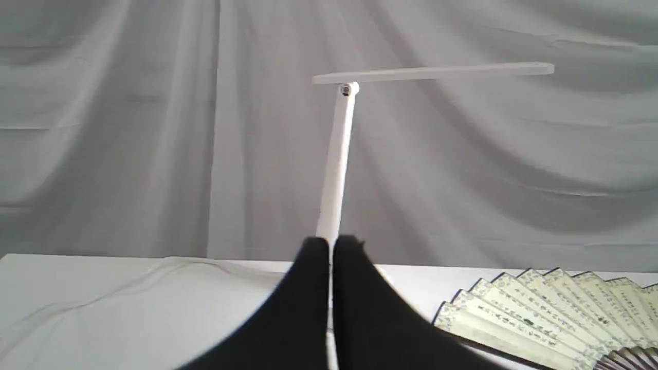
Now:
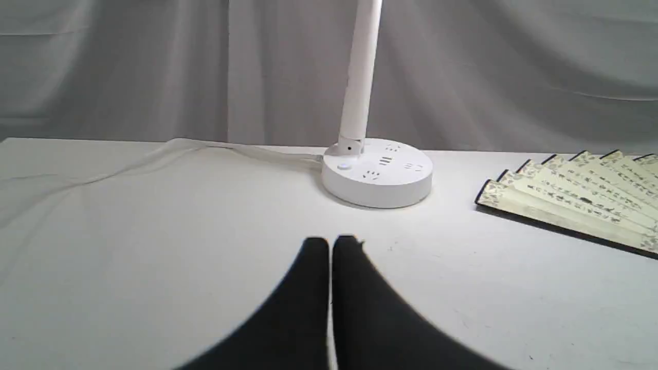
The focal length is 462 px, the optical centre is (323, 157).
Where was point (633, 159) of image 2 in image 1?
[572, 276]
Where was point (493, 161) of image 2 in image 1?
[450, 277]
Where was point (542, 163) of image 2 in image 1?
[492, 281]
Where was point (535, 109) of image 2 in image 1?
[499, 202]
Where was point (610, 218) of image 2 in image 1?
[548, 341]
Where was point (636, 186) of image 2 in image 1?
[572, 307]
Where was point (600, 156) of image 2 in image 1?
[544, 273]
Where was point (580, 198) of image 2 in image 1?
[523, 320]
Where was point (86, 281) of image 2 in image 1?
out of view
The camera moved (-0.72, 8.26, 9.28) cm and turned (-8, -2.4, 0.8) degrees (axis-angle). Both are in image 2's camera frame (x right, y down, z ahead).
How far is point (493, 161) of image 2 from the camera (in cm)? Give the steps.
Match in image 1: (450, 277)
Lens distortion: small
Without the rotation = (450, 277) rotated by (8, 2.4, -0.8) degrees = (469, 209)
Disparity in y = 209 - 161 = 48 px
Pixels from centre = 209 - 157 = 52 px
Depth = (focal length * move down - pixels from centre * move ahead) / disparity = (462 * 8.26 - 52 * 9.28) / 48 = (3816.12 - 482.56) / 48 = 3333.56 / 48 = 69.4 cm
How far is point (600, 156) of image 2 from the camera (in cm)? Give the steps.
Match in image 1: (544, 273)
Lens distortion: small
Without the rotation = (544, 273) rotated by (8, 2.4, -0.8) degrees = (564, 205)
Disparity in y = 205 - 156 = 49 px
Pixels from centre = 205 - 157 = 48 px
Depth = (focal length * move down - pixels from centre * move ahead) / disparity = (462 * 8.26 - 48 * 9.28) / 49 = (3816.12 - 445.44) / 49 = 3370.68 / 49 = 68.8 cm
